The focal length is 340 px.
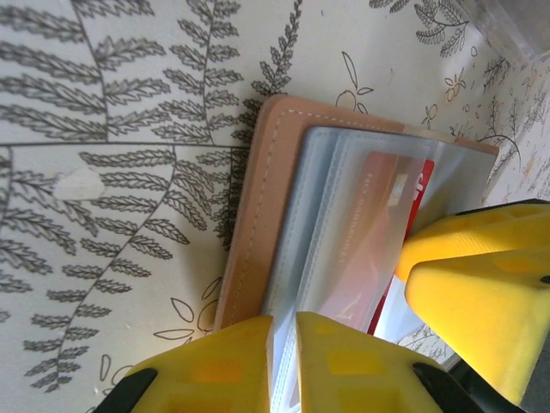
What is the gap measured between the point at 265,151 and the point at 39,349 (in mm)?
58

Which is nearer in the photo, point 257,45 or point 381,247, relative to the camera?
point 257,45

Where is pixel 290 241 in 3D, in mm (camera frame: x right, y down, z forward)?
(3, 9, 87)

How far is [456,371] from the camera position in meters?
0.371

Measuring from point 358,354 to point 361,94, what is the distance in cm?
6.8

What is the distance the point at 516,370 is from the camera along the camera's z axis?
0.088 metres

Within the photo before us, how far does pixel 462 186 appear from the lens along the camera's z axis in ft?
0.518

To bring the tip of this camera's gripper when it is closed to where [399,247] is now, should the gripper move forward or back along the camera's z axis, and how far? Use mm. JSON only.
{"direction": "forward", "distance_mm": 38}

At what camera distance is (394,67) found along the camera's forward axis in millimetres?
101

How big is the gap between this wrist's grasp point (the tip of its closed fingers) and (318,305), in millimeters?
16

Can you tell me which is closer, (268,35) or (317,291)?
(268,35)

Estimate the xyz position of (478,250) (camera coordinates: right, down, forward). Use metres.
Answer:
(0.076, 0.016, 0.125)

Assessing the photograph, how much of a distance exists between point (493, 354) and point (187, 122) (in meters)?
0.099

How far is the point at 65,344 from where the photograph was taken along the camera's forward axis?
6.5 cm

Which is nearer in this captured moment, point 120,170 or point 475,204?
point 120,170

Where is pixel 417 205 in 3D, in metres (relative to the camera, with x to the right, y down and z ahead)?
(0.054, -0.001, 0.129)

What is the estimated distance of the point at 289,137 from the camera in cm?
7.6

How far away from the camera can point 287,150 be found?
7.7 cm

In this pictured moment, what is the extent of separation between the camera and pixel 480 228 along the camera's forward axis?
0.126 metres

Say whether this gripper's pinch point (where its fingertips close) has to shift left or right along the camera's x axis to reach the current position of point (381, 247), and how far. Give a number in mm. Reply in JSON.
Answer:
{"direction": "right", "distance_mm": 36}

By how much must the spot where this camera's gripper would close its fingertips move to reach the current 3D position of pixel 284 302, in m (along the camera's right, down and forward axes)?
(0.000, -0.007, 0.001)

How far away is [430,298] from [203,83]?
0.093 metres

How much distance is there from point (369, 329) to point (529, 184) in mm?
231

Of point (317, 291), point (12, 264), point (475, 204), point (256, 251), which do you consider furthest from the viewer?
point (475, 204)

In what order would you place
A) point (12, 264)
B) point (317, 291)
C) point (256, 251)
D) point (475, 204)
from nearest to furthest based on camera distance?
point (12, 264) < point (256, 251) < point (317, 291) < point (475, 204)

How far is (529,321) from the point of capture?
83 millimetres

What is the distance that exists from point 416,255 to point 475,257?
28mm
